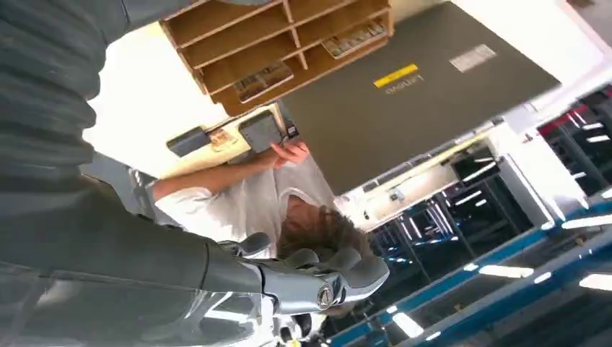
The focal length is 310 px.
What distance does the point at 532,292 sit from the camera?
10.795 feet

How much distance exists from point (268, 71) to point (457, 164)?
3.024 metres

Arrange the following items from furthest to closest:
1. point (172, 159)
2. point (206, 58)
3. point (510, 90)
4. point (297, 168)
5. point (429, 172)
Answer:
point (429, 172) > point (297, 168) > point (172, 159) > point (510, 90) > point (206, 58)

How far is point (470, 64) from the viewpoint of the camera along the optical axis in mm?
470

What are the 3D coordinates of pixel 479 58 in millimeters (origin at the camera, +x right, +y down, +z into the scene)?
(264, -179, 472)

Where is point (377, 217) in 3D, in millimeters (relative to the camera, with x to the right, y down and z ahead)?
(649, 381, 2875)

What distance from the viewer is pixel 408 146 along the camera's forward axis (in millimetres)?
423

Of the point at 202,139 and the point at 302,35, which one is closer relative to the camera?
the point at 302,35

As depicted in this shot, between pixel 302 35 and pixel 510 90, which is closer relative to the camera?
pixel 302 35

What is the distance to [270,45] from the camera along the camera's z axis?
1.007ft

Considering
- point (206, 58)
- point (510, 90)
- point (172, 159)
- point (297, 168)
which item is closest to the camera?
point (206, 58)

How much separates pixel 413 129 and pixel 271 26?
0.247 m

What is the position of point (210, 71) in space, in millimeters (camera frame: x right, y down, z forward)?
(-94, -101, 304)

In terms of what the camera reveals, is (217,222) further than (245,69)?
Yes

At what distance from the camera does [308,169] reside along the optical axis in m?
0.862

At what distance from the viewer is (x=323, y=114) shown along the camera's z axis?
0.479 m

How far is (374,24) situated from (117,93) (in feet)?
1.063

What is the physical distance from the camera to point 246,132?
62.9 cm

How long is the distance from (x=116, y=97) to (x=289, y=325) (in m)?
1.745

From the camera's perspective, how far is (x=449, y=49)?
492 millimetres

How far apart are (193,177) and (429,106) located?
506 mm

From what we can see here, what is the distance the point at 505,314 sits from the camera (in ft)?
10.698

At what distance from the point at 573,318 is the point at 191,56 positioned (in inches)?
151.00
